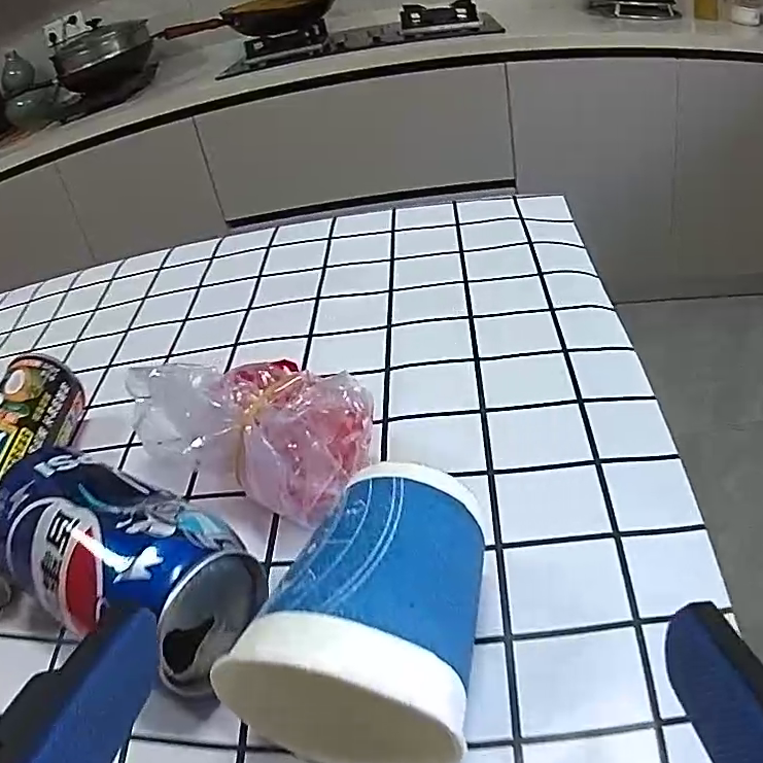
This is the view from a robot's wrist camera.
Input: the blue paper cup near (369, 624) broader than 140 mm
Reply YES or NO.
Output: NO
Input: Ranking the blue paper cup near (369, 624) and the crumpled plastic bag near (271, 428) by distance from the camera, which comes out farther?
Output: crumpled plastic bag
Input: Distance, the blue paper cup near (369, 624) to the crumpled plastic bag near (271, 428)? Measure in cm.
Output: 10.4
